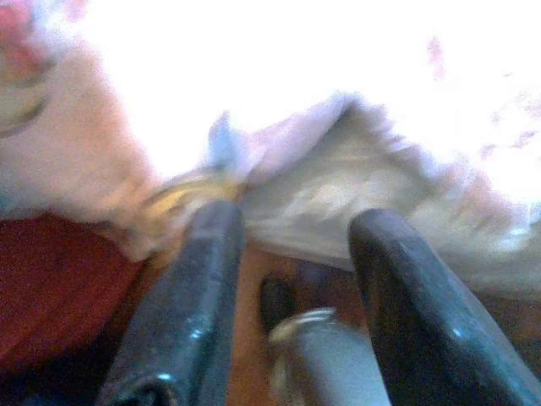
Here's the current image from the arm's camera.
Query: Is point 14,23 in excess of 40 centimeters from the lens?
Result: no
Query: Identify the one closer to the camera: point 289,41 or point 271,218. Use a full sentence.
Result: Of point 289,41 and point 271,218, the lower depth value goes to point 289,41.
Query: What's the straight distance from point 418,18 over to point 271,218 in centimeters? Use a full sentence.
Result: The segment joining point 418,18 and point 271,218 has a length of 18 centimeters.
